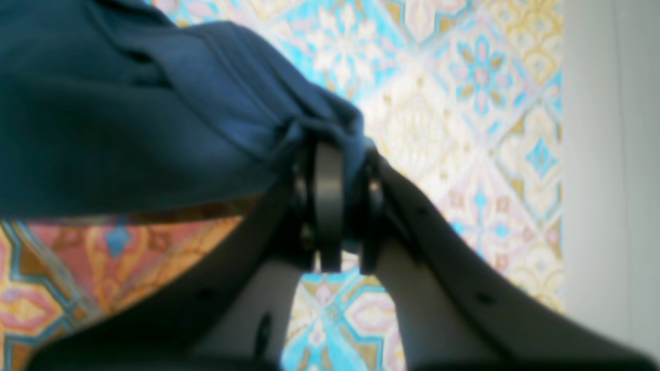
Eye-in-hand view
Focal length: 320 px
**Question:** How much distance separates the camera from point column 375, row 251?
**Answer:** 9.8 cm

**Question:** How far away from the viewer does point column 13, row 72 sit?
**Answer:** 16.8 cm

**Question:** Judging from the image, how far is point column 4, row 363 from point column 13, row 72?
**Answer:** 15.0 cm

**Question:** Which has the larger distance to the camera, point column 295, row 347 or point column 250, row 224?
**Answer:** Point column 295, row 347

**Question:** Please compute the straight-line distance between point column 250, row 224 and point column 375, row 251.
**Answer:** 3.9 cm

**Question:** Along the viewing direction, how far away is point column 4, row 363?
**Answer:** 17.0 cm

